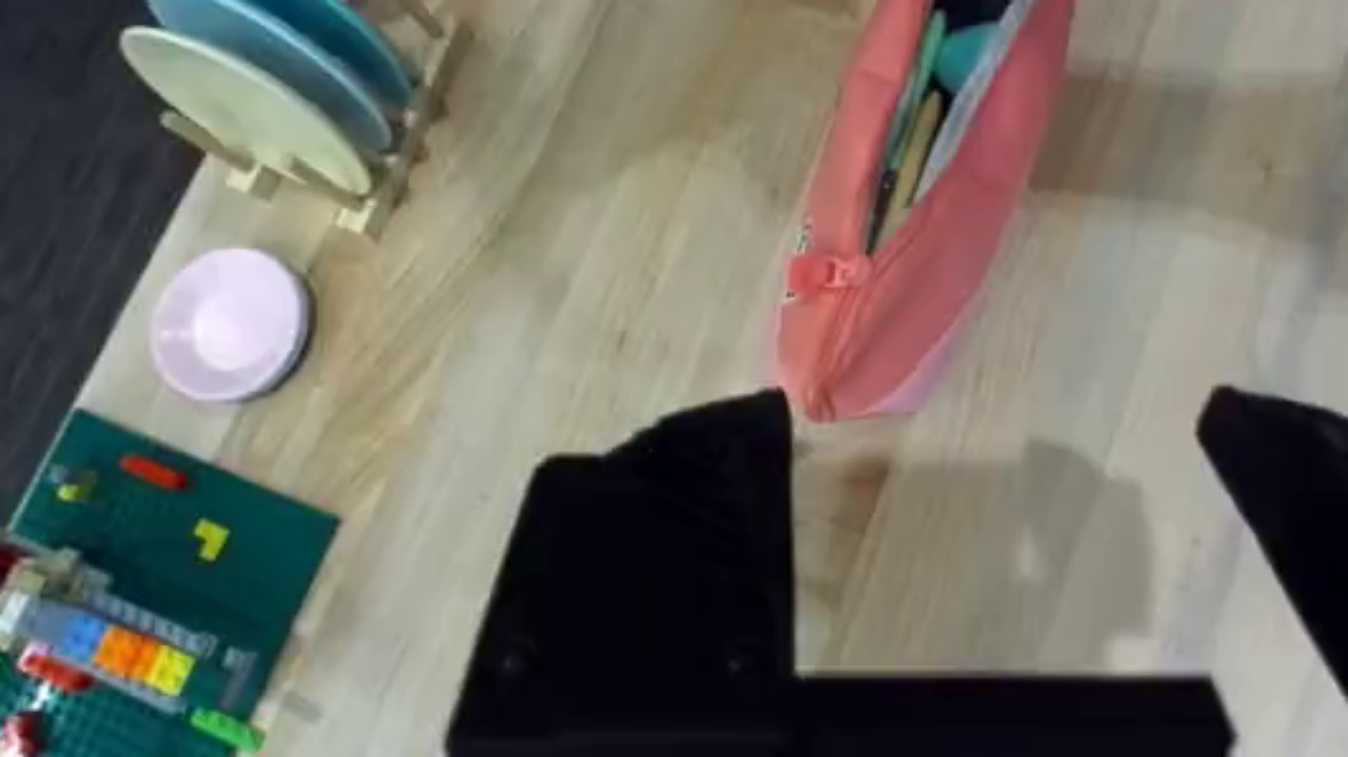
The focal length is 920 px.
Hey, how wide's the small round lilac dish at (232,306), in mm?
About 84 millimeters

